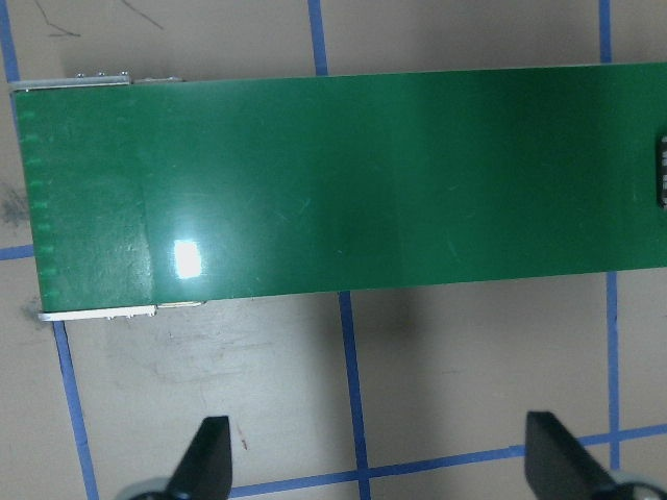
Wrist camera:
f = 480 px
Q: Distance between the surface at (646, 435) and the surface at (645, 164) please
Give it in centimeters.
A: Approximately 27.0 cm.
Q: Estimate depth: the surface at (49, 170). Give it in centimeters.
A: Approximately 32.7 cm.
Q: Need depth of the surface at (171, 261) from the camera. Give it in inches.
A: Approximately 13.4 in.
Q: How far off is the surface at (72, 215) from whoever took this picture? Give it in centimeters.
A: Approximately 33.2 cm.
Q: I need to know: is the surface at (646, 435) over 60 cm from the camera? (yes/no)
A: No.
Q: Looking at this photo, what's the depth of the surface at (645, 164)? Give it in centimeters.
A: Approximately 35.8 cm.
